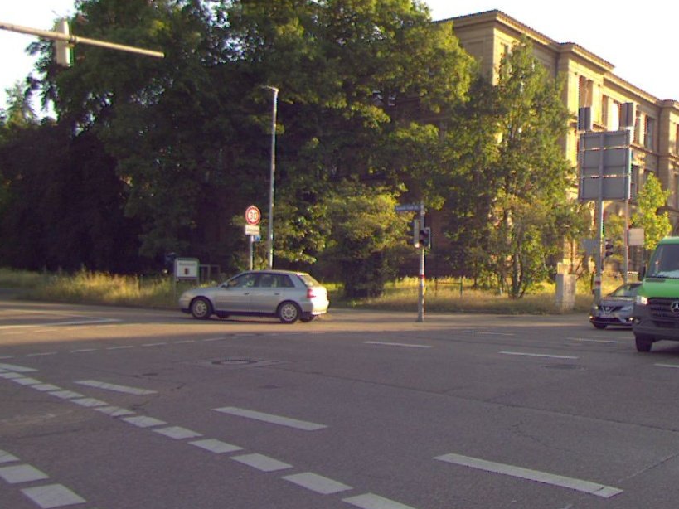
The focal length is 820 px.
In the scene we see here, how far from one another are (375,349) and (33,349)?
18.3ft

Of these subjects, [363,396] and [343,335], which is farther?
[343,335]

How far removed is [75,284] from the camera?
34.5 metres

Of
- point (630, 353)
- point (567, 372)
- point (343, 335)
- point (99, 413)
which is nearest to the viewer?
point (99, 413)

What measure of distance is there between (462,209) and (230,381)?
30980mm

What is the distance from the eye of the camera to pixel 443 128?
1772 inches

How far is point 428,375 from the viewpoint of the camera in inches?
422

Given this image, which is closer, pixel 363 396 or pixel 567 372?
pixel 363 396

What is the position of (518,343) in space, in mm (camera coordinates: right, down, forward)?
(3439, 1636, 15336)

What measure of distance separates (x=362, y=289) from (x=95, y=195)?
27773mm

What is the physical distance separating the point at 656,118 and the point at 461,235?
125 feet

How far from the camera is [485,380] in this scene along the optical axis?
10.4 meters

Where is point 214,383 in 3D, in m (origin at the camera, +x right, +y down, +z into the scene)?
(-1.47, 1.48, 9.92)

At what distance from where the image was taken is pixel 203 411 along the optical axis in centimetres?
815

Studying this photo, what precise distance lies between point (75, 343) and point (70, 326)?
322cm

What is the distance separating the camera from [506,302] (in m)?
31.6

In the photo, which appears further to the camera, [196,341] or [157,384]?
[196,341]

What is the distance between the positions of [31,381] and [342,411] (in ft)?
14.0

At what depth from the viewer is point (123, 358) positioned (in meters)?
12.5

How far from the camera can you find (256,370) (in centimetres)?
1118

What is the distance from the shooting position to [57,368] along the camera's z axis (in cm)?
1137

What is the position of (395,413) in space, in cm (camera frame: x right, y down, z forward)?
(56, 153, 814)

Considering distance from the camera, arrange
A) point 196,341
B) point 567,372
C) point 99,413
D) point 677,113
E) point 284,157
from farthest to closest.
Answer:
point 677,113 > point 284,157 > point 196,341 > point 567,372 > point 99,413
